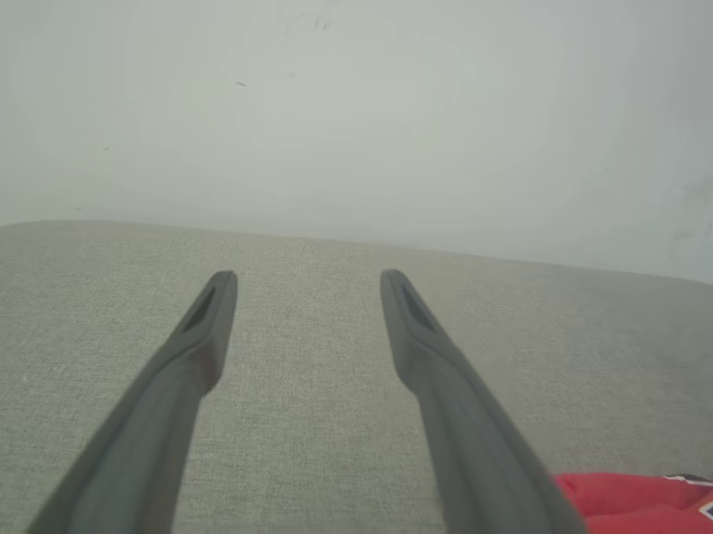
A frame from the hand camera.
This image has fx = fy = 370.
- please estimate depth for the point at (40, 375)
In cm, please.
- 22.4 cm
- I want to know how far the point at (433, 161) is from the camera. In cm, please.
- 60.9 cm
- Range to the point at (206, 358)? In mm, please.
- 77 mm
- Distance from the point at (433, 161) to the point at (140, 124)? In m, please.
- 0.467 m
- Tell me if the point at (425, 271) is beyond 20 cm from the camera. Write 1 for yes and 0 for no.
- 1
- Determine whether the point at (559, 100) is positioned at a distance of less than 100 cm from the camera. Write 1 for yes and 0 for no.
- 1
